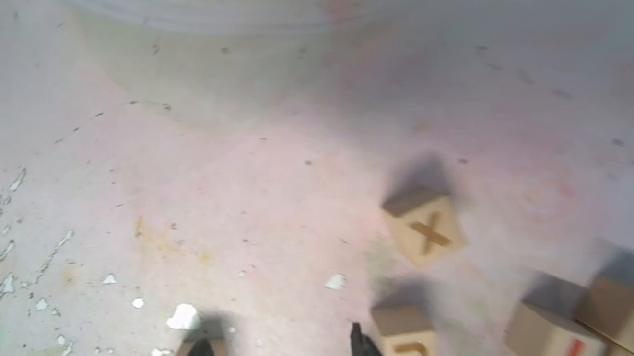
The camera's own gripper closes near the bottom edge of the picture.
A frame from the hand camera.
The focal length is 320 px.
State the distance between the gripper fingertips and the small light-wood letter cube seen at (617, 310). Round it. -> I'd put it at 22 cm.
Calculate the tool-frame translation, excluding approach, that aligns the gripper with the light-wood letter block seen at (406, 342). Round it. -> Move the gripper 7 cm right and 7 cm down.
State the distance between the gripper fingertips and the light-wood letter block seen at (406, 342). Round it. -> I'd put it at 12 cm.
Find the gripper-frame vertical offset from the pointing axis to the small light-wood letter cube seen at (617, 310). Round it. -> Move 7 cm down.
